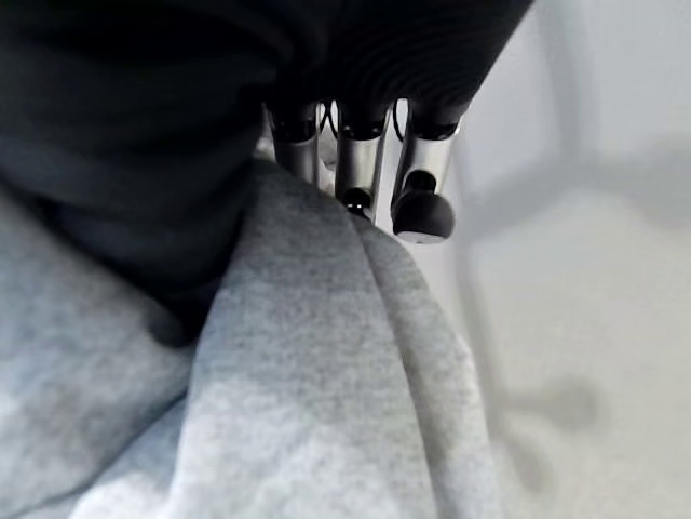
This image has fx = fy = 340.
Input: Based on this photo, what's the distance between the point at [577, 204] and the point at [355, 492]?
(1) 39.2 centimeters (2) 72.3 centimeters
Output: (1) 39.2 centimeters
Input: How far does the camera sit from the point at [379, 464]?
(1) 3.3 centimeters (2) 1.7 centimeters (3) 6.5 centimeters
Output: (3) 6.5 centimeters
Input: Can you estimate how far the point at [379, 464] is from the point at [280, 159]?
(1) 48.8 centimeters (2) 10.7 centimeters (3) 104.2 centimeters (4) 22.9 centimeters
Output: (2) 10.7 centimeters
